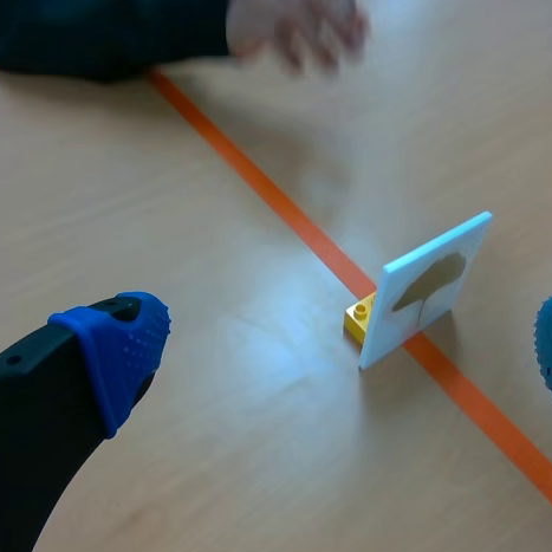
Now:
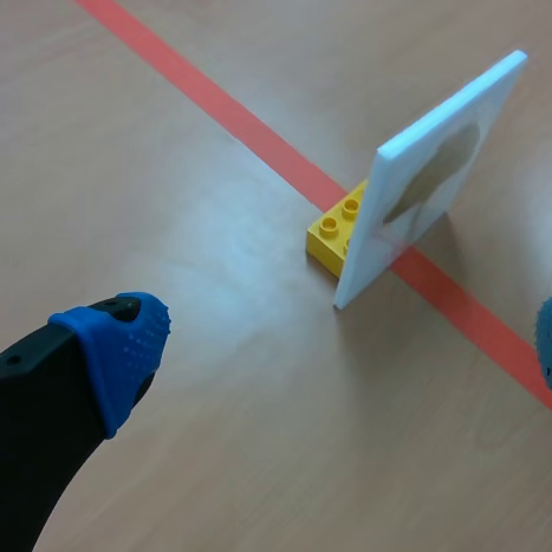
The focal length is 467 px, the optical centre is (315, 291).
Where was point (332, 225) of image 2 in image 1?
[362, 309]
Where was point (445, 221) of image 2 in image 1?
[448, 316]
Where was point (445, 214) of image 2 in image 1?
[449, 311]
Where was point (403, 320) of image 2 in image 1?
[408, 383]
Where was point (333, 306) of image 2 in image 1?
[358, 367]
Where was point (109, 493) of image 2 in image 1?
[189, 471]
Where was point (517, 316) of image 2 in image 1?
[495, 391]
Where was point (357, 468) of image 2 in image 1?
[360, 482]
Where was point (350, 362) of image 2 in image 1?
[365, 407]
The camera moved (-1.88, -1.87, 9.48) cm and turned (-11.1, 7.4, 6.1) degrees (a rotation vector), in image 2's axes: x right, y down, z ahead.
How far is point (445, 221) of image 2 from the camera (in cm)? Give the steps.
Same point in image 1: (448, 316)
Lens distortion: small
With the camera's turn undone = (448, 316) rotated by (11.1, -7.4, -6.1) degrees = (383, 215)
Parallax in x = 383 - 445 = -62 px
Pixels from centre = 383 - 315 = 68 px
Depth = (focal length * move right - pixels from centre * move ahead) / parallax = (467 * (-1.88) - 68 * 9.48) / (-62) = (-877.96 - 644.64) / (-62) = -1522.6 / (-62) = 24.6 cm
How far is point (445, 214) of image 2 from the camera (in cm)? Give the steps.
Same point in image 1: (449, 311)
Lens distortion: small
With the camera's turn undone = (449, 311) rotated by (11.1, -7.4, -6.1) degrees = (383, 210)
Parallax in x = 383 - 445 = -62 px
Pixels from centre = 383 - 315 = 68 px
Depth = (focal length * move right - pixels from centre * move ahead) / parallax = (467 * (-1.88) - 68 * 9.48) / (-62) = (-877.96 - 644.64) / (-62) = -1522.6 / (-62) = 24.6 cm
